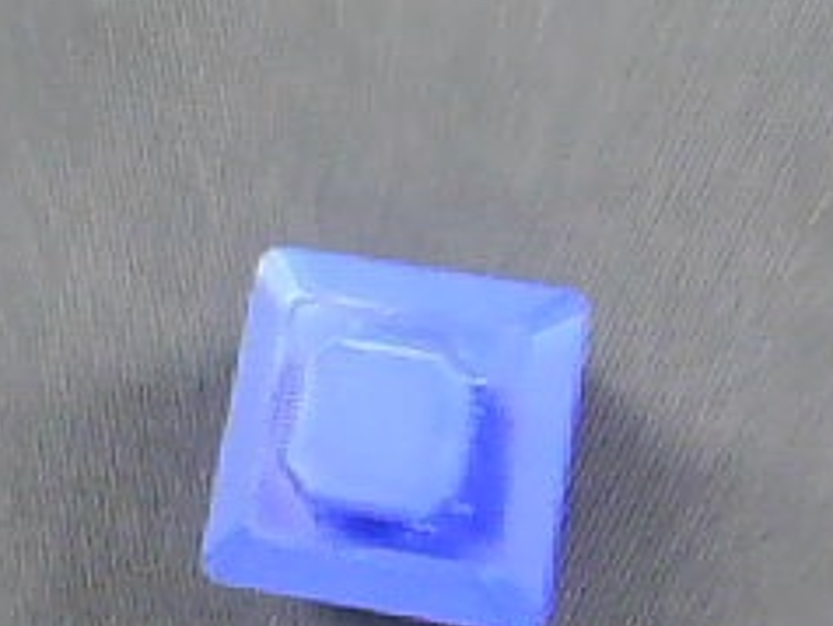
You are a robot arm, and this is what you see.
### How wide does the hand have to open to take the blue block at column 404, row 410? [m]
approx. 0.045 meters

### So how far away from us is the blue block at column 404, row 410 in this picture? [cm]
approx. 21.1 centimeters

